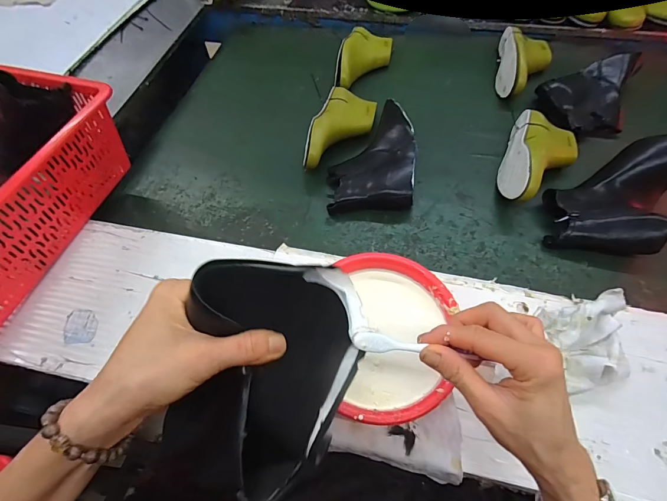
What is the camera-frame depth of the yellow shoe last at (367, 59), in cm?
79.8
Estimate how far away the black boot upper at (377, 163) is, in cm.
64.2
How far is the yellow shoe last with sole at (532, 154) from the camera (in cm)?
60.2
